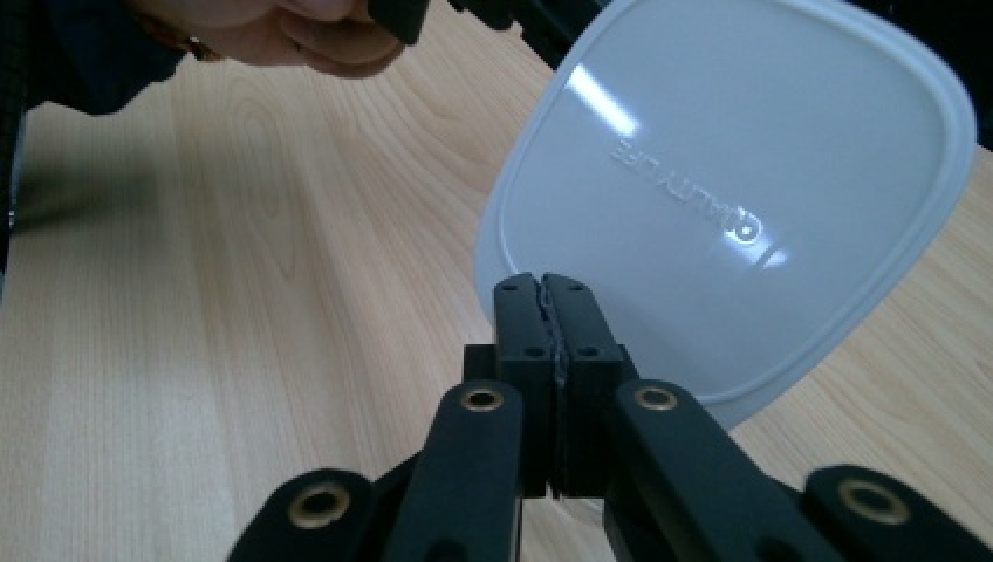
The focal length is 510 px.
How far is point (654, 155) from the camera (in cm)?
10.3
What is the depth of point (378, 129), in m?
0.342
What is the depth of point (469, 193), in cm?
30.7
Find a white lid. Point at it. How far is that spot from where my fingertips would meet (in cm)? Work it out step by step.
Where the fingertips would meet: at (535, 310), depth ≈ 11.2 cm
White lid: at (736, 172), depth ≈ 9.3 cm
Forward = object depth - fingertip depth = 9.3 - 11.2 = -1.9 cm
Right of the fingertips ≈ 3.5 cm
Down from the fingertips ≈ -2.6 cm
Distance = sqrt(forward^2 + right^2 + down^2) = sqrt((-1.9)^2 + 3.5^2 + (-2.6)^2) = 4.8 cm
